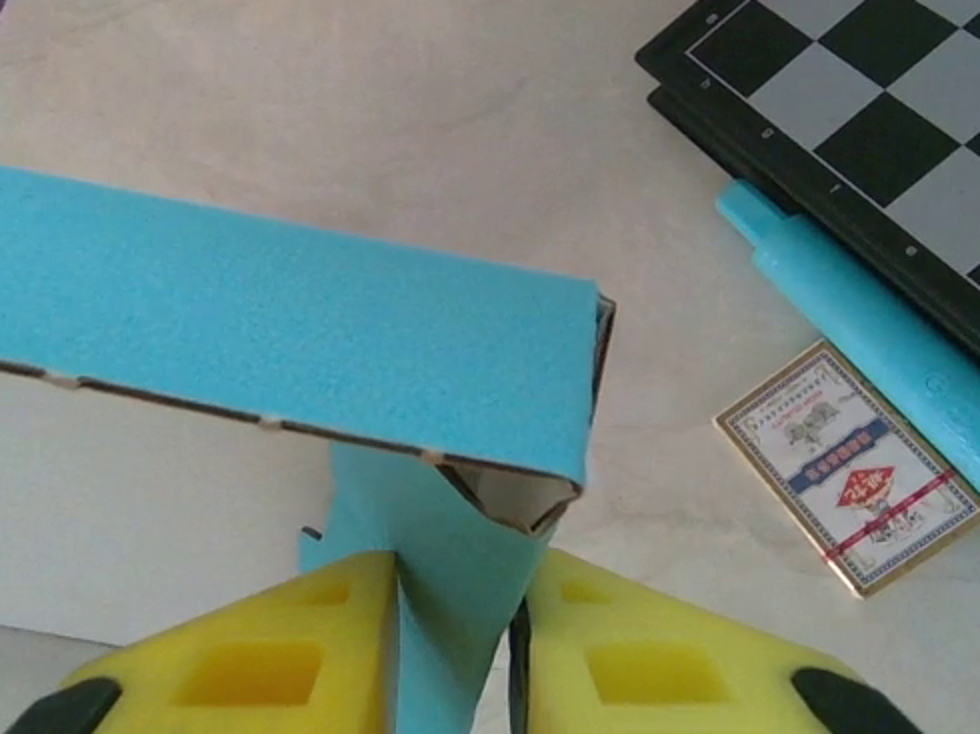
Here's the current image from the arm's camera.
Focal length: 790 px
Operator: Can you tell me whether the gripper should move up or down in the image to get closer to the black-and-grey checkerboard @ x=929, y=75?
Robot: Up.
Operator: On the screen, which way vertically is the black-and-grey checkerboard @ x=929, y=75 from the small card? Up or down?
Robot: Up.
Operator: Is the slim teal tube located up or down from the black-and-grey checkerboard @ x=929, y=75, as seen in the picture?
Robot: Down.
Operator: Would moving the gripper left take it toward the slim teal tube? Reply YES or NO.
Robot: NO.
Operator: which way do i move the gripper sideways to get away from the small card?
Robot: Left.
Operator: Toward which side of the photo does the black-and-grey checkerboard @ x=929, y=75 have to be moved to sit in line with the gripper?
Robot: Left.
